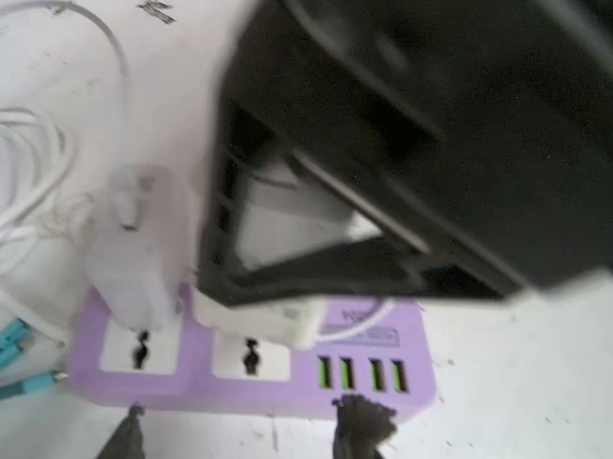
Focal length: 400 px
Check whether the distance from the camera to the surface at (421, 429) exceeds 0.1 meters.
Yes.
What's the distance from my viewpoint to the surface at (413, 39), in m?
About 0.036 meters.
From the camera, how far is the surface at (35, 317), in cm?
About 18.5 centimeters.
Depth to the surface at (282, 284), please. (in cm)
About 10.7 centimeters.
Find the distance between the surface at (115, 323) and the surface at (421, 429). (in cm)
About 14.9 centimeters.
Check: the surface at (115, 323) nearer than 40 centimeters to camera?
Yes.
